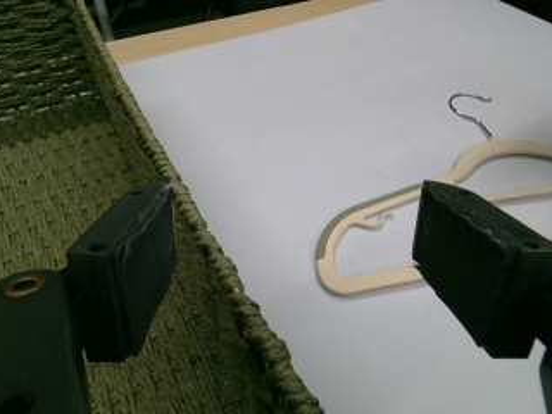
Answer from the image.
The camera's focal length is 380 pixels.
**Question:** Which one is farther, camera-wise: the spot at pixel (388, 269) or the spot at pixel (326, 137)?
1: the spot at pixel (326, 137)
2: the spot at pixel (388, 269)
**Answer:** 1

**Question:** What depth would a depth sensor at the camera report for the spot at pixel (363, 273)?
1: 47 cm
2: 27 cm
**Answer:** 2

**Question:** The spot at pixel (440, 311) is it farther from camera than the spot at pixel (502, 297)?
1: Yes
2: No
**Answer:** 1

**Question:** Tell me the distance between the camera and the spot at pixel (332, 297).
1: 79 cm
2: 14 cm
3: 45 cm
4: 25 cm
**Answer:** 4

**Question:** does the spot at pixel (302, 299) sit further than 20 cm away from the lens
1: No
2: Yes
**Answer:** 2

